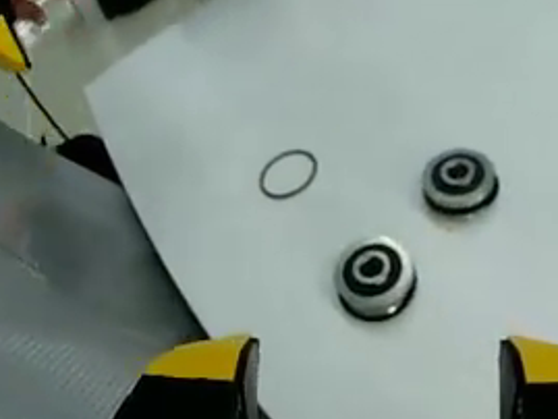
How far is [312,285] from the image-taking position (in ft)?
0.82

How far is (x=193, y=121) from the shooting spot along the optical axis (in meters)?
0.41

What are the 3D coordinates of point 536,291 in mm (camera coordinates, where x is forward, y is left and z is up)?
(190, -125, -46)

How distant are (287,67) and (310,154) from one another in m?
0.13

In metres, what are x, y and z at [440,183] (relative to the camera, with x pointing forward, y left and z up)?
(0.231, -0.089, 0.013)

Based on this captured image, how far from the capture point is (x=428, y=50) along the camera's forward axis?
339 millimetres

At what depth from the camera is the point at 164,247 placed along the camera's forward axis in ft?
1.04

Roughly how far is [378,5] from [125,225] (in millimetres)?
336

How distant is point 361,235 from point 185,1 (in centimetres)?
339.1

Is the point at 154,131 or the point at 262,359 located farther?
the point at 154,131

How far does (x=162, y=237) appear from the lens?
324mm

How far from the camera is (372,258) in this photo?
0.22 meters

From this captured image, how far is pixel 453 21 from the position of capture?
354mm

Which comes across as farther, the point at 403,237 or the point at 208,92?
the point at 208,92

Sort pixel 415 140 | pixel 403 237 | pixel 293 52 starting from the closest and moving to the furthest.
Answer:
1. pixel 403 237
2. pixel 415 140
3. pixel 293 52

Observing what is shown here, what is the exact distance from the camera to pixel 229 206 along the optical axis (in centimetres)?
31.6

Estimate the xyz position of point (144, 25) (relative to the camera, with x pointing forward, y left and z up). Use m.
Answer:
(3.100, 1.110, 1.353)

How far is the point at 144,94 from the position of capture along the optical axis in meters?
0.49

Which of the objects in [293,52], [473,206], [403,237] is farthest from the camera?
[293,52]

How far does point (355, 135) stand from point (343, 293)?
0.13 m

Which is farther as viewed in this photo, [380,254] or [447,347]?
[380,254]

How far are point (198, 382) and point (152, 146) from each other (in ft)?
1.14

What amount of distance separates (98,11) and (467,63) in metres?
4.14
